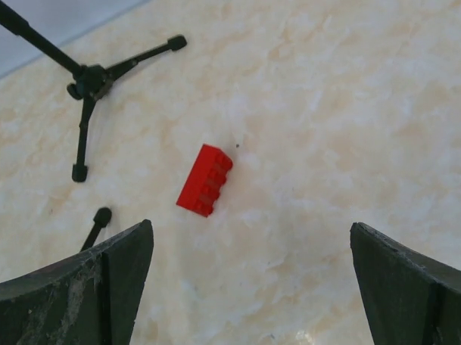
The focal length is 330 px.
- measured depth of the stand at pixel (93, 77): 387 millimetres
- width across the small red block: 32 millimetres
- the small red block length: 62 millimetres
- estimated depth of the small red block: 305 millimetres
